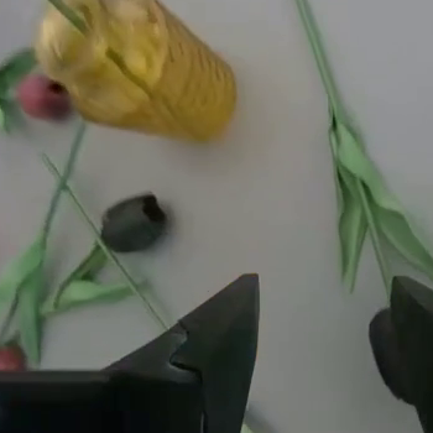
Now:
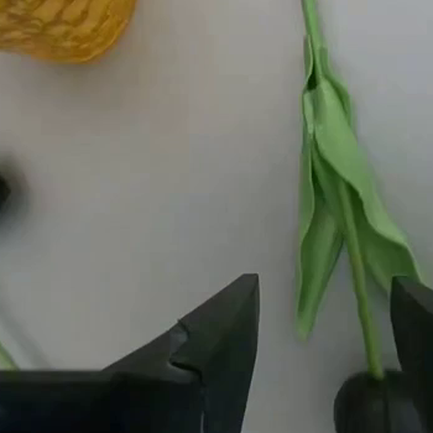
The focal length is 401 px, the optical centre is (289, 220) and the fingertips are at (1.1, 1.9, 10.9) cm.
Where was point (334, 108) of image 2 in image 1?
[348, 138]
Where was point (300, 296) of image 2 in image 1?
[342, 261]
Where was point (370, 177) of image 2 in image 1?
[377, 177]
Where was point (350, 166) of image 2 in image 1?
[362, 170]
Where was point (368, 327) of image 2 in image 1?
[388, 284]
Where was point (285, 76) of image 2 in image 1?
[320, 132]
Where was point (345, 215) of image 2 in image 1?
[363, 202]
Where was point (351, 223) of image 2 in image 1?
[367, 207]
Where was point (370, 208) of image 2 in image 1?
[376, 193]
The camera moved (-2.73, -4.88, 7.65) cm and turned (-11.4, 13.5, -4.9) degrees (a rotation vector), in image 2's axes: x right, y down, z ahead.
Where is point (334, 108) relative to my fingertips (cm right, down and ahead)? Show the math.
Same point in image 1: (348, 138)
Lens distortion: small
Corrected for the turn = (348, 138) rotated by (11.4, -13.5, 4.9) degrees = (264, 53)
Shift in x = 264 - 334 = -70 px
Pixels from centre = 264 - 289 = -25 px
Depth = (focal length * move right - pixels from centre * move ahead) / shift = (401 * (-2.73) - (-25) * 7.65) / (-70) = (-1094.73 - (-191.25)) / (-70) = -903.48 / (-70) = 12.9 cm
Right of the camera = (x - centre x) * depth / focal length = (334 - 289) * 12.9 / 401 = 1.4 cm
Down from the camera = (y - centre y) * depth / focal length = (108 - 220) * 12.9 / 401 = -3.6 cm
From the fingertips = (right, down, depth) - fingertips = (1.4, -3.6, 12.9) - (1.1, 1.9, 10.9) = (0.3, -5.5, 2.0) cm
Would the fingertips close on that exact spot? no
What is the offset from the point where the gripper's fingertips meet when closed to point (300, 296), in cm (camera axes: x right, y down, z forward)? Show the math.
Same point in image 1: (342, 261)
Lens distortion: small
Corrected for the turn = (342, 261) rotated by (11.4, -13.5, 4.9) degrees = (247, 181)
Shift in y = 181 - 296 = -115 px
Pixels from centre = 181 - 220 = -39 px
Depth = (focal length * move down - pixels from centre * move ahead) / shift = (401 * (-4.88) - (-39) * 7.65) / (-115) = (-1956.88 - (-298.35)) / (-115) = -1658.53 / (-115) = 14.4 cm
Right of the camera = (x - centre x) * depth / focal length = (300 - 289) * 14.4 / 401 = 0.4 cm
Down from the camera = (y - centre y) * depth / focal length = (296 - 220) * 14.4 / 401 = 2.7 cm
From the fingertips = (right, down, depth) - fingertips = (0.4, 2.7, 14.4) - (1.1, 1.9, 10.9) = (-0.7, 0.8, 3.5) cm
Would the fingertips close on that exact spot? no
